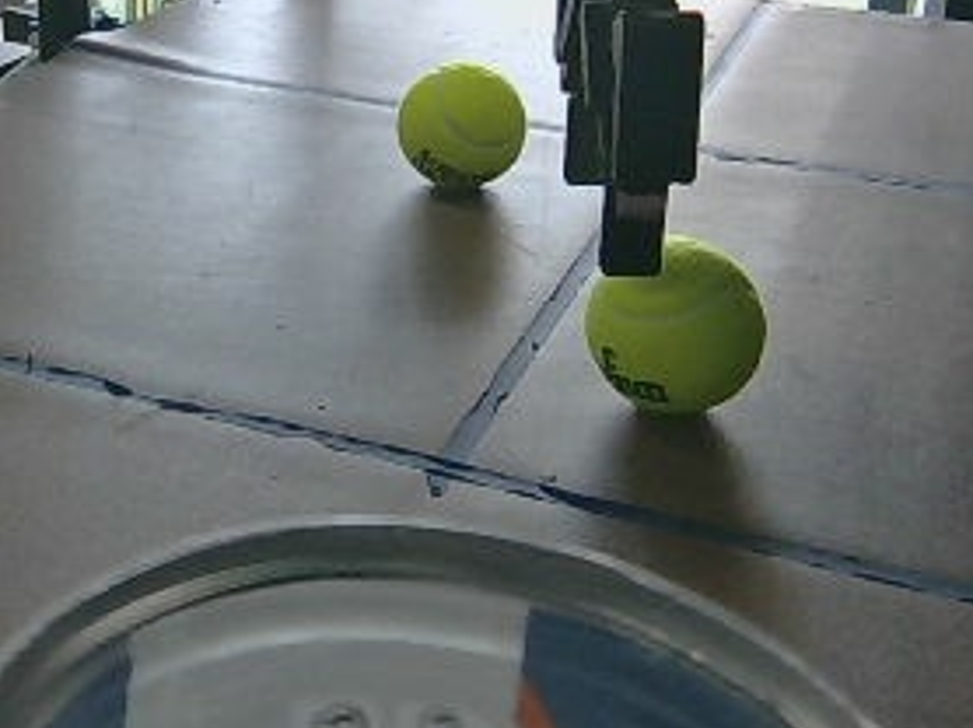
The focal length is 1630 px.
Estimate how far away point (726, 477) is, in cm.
58.8
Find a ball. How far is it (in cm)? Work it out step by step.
Position in the image: (677, 341)
Opposite edges: (602, 375), (749, 287)
Size in the image = √((749 − 602)² + (375 − 287)²) = 171 px
Real size ≈ 6.4 cm
Depth = focal length × real size / size in the image = 1630 × 6.4 / 171 = 61.0 cm
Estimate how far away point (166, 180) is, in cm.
86.9
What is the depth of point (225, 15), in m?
1.203
